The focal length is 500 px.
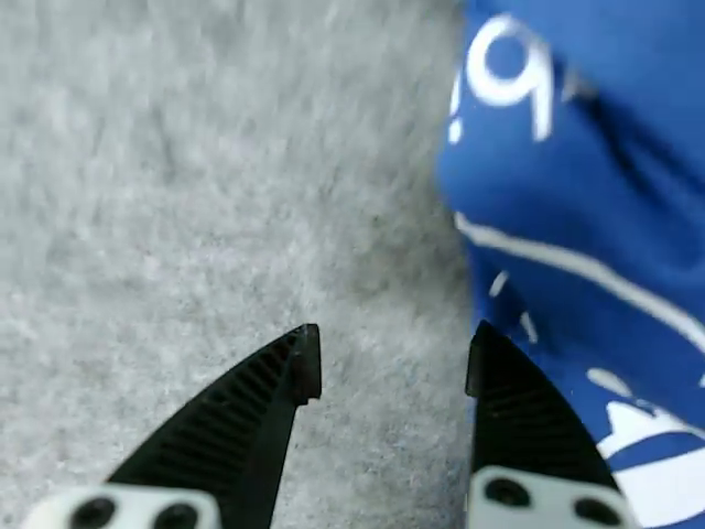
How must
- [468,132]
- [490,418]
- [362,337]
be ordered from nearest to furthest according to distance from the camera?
[490,418], [468,132], [362,337]

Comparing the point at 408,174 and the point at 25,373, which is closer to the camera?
the point at 408,174

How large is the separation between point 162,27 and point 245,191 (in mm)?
40

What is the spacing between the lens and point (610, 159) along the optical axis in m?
0.109

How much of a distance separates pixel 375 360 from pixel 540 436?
0.065 metres

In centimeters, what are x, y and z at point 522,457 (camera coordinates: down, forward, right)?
(3.3, 8.3, 3.0)

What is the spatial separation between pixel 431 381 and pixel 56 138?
120 millimetres

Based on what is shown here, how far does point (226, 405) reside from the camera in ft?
0.320

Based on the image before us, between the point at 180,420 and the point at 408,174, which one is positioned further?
the point at 408,174

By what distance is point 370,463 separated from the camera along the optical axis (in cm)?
16.8

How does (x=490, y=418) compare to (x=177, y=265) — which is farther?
(x=177, y=265)

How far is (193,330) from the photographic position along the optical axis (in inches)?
5.61

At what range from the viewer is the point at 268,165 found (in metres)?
0.122

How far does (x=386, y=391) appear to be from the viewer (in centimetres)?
15.4

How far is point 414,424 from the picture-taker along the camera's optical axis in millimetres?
160

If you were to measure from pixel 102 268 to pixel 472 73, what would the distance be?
0.342ft

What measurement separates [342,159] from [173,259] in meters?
0.052

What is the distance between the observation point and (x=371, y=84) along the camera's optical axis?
0.112 metres

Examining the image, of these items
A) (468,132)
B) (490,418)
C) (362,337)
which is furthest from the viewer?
(362,337)

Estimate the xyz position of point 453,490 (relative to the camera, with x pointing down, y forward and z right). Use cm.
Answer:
(8.1, 17.5, 3.9)

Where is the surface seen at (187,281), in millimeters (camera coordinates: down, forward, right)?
(6, 136, -41)

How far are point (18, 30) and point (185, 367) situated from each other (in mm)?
94

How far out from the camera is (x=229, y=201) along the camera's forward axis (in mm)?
126
